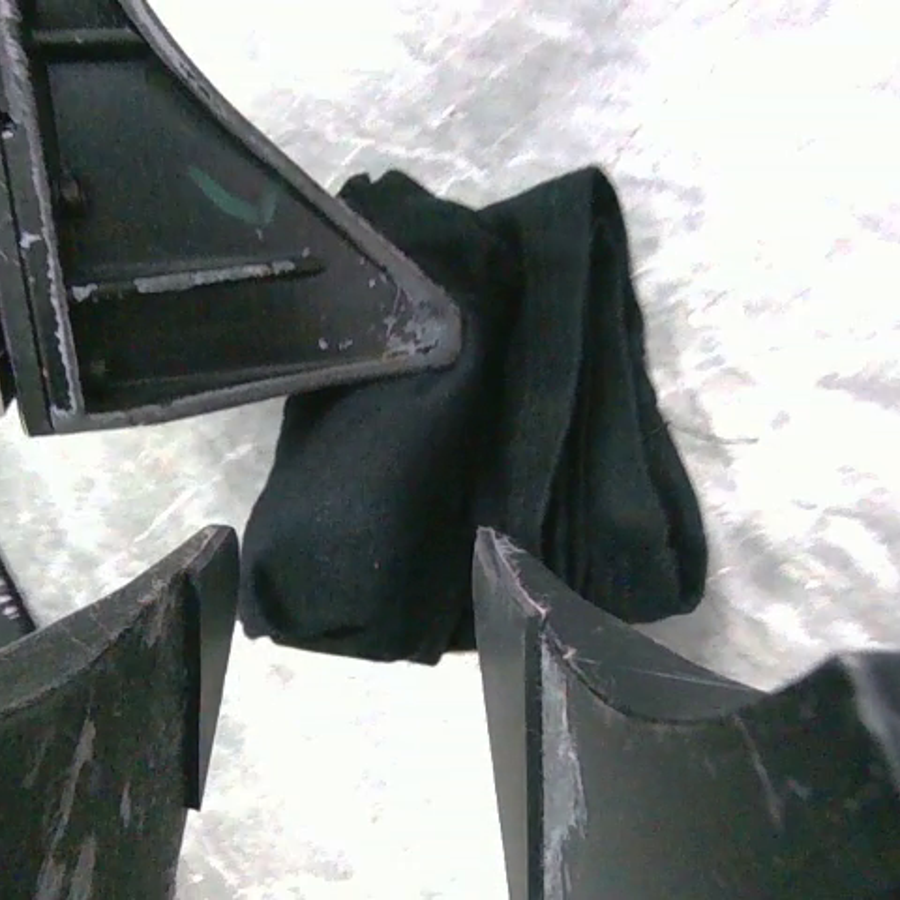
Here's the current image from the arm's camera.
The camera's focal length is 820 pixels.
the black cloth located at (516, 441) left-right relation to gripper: right
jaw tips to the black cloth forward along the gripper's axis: 30 millimetres
